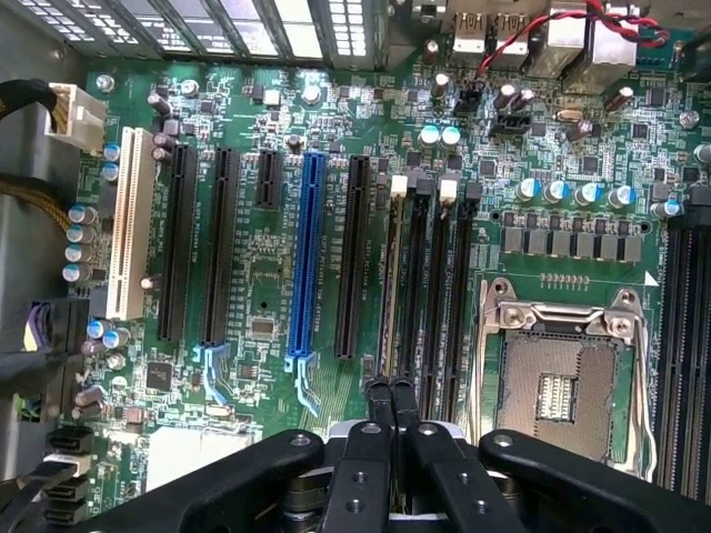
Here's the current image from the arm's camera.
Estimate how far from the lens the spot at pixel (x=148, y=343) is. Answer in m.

The depth is 0.205 m.

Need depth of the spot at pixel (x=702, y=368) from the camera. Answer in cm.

18.8 cm or so.

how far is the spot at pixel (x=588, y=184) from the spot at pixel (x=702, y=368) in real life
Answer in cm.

Looks like 9.4 cm.

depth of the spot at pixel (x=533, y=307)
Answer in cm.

Close to 19.2 cm.

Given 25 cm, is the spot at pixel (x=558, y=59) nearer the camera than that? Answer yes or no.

Yes

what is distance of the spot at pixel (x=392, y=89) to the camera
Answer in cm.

It's roughly 20.1 cm from the lens.

